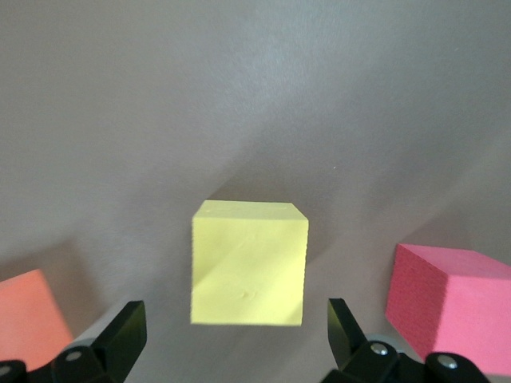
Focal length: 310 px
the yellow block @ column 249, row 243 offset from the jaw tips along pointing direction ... 0.5 cm
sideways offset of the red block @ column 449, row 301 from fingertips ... 12.3 cm right
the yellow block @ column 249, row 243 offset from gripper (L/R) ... 0.7 cm right
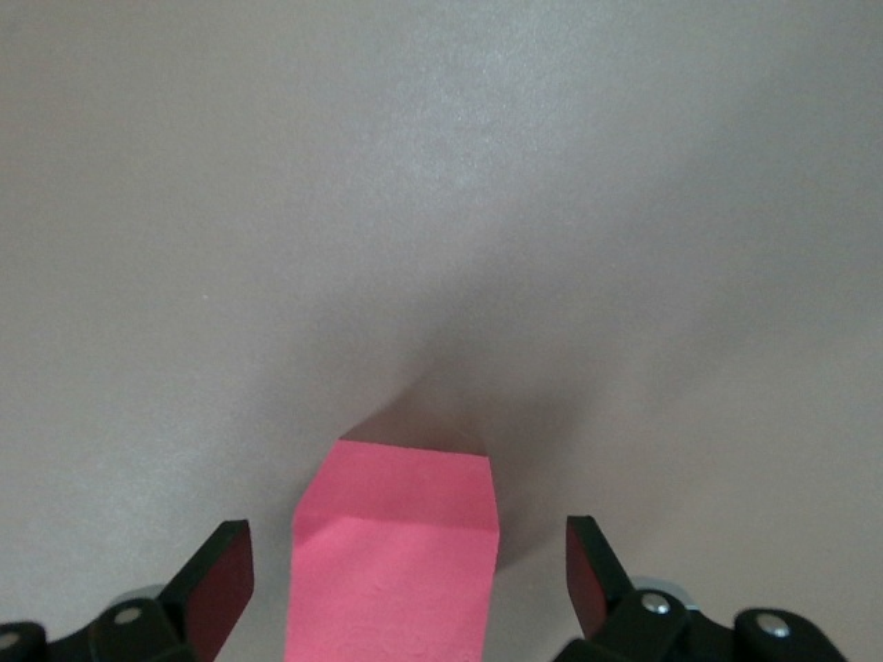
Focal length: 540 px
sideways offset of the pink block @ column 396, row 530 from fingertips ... 0.3 cm left
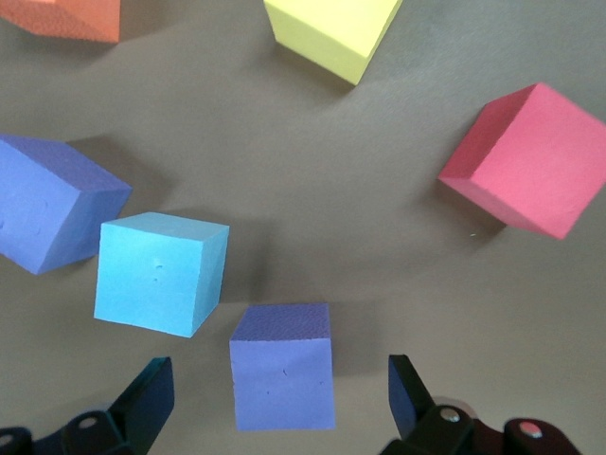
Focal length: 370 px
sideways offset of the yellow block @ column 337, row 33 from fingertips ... 2.8 cm right
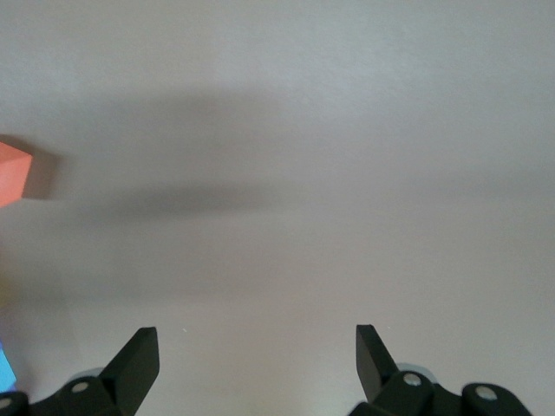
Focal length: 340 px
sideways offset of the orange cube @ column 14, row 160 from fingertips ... 28.8 cm left
